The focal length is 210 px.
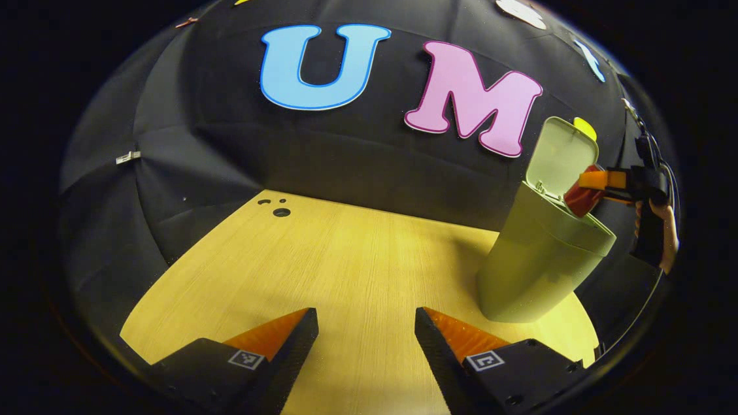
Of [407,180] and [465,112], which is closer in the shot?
[465,112]

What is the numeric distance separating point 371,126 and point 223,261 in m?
0.510

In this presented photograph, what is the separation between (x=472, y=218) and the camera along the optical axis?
642 mm

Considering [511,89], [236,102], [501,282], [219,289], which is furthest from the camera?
[236,102]

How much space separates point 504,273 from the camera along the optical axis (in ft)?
1.125

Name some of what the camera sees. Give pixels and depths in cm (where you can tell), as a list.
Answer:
- black cloth wall [350,155]: 55.7 cm
- wooden desktop [350,266]: 44.3 cm
- pop can [582,197]
- pale green bin [536,266]: 26.0 cm

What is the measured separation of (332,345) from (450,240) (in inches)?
19.15

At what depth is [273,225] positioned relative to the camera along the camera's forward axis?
52.5 cm

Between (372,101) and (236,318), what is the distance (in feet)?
1.976

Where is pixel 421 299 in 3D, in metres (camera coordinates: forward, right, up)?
(0.383, 0.111, -0.214)

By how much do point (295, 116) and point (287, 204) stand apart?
31.1cm

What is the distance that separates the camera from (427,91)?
0.434m

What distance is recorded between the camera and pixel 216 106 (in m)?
0.438

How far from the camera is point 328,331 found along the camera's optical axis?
0.938 feet

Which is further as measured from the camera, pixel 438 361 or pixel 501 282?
pixel 501 282

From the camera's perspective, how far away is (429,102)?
0.451 m

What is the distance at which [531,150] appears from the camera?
0.470 meters

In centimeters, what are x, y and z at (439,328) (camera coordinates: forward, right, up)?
(10.8, 4.6, -8.7)
